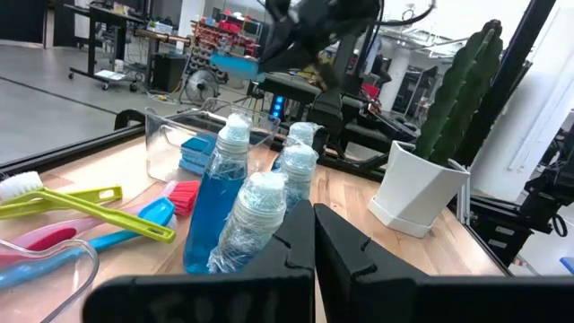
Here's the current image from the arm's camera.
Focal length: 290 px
in this photo, which way does the bottle located at x=226, y=167 have to slide to end up at the pink brush located at x=45, y=237: right or left?
left

To land on the pink brush located at x=45, y=237, should the bottle located at x=226, y=167 move up or down on screen?
down

Would advancing the gripper 9.5 centimetres along its pointing direction carry the fingertips beyond the point level with the pink brush located at x=45, y=237? (yes/no)
no

